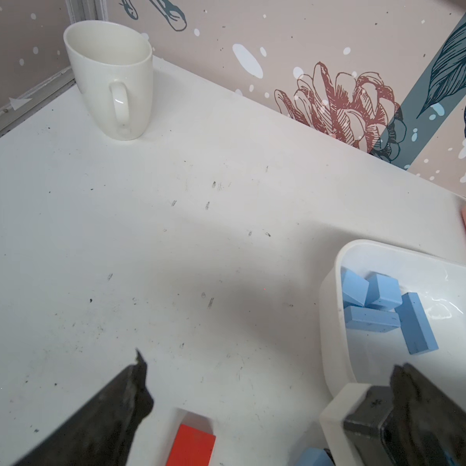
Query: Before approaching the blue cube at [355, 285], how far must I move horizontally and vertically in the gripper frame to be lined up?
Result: right 10.0cm / down 9.9cm
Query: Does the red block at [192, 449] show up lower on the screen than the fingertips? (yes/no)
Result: yes
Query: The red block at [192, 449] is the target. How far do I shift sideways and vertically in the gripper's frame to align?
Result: left 5.5cm / down 13.6cm
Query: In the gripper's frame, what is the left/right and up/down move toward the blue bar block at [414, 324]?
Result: right 17.0cm / down 14.1cm
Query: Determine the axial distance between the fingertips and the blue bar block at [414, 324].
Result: ~15.9cm
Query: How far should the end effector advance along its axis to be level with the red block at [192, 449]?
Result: ~4.1cm
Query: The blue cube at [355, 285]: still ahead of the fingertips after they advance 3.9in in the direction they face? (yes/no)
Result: yes
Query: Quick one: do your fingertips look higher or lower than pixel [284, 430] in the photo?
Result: higher
